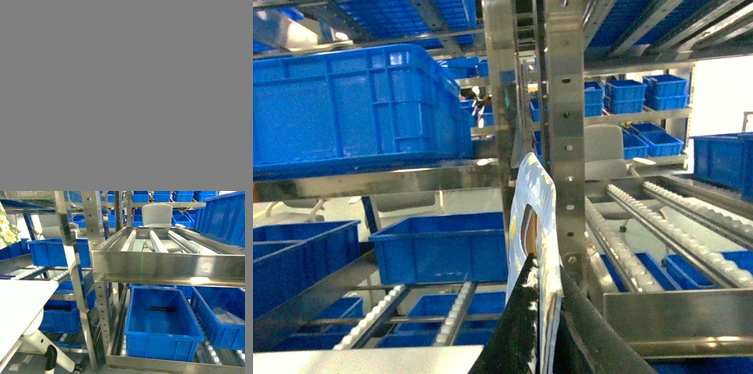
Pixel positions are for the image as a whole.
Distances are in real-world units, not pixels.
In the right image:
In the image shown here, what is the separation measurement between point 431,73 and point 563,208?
12.26 inches

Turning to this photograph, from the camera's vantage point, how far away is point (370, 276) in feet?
4.139

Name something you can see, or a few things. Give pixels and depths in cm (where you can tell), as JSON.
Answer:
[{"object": "perforated steel post", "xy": [567, 156], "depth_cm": 49.6}, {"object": "flower gift bag", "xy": [536, 204]}]

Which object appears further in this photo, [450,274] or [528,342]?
[450,274]

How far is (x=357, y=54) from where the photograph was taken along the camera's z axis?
0.467m

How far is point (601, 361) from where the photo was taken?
0.060m

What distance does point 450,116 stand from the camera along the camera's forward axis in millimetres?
631

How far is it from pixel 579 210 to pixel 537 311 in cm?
46.0

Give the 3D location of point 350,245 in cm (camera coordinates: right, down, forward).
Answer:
(-65.6, 20.9, 128.1)

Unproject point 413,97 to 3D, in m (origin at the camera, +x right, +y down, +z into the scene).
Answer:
(-0.147, -0.146, 0.474)

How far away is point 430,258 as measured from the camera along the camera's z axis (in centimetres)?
100.7

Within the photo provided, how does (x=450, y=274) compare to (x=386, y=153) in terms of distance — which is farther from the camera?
(x=450, y=274)

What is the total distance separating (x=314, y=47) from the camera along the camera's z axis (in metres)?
0.989

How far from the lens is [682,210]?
94.1 cm

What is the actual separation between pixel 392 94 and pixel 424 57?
82 mm

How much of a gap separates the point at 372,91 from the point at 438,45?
0.583 metres

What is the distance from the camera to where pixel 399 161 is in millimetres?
518

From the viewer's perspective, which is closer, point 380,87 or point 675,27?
point 380,87
